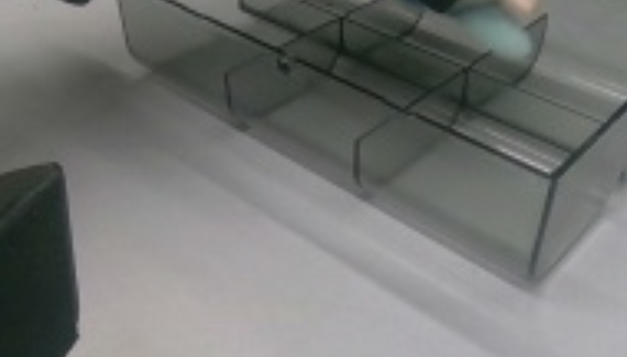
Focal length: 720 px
Q1. how far is the surface at (x=536, y=34) from the surface at (x=400, y=143) in real life
In metres, please. Number only.
A1. 0.110

Q2. Can you tell if the surface at (x=34, y=127) is more than 0.1 meters away from the camera?
A2. Yes

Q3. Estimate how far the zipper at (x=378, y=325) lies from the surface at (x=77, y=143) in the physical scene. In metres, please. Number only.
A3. Not visible

